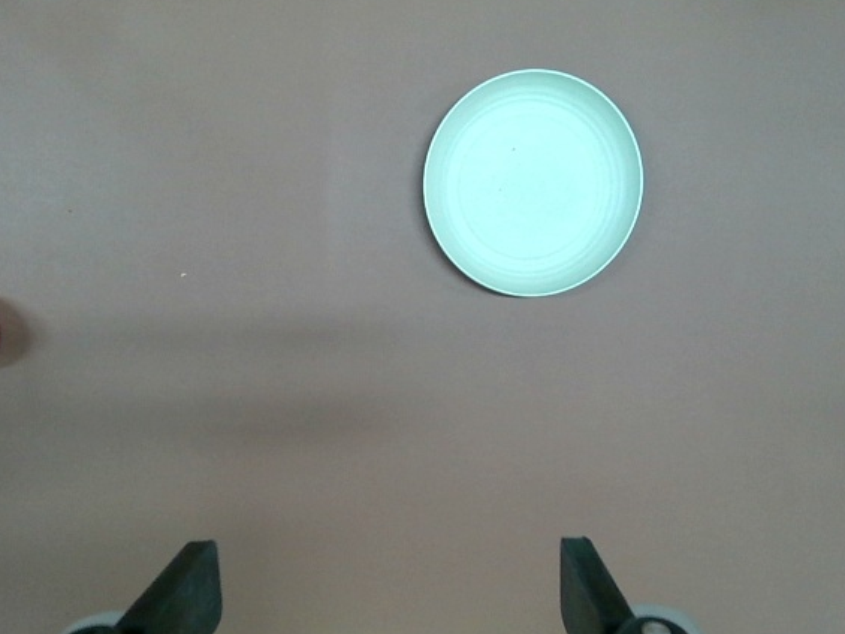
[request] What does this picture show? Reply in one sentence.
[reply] A round, pale mint-green plate sits on a plain greyish-brown surface, with two dark gripper fingers at the bottom edge and a small part of a brownish rounded object at the left edge.
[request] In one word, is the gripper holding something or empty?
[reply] Empty
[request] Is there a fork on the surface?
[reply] No, there is no fork in view.
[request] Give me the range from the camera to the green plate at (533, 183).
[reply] 60.7 cm.
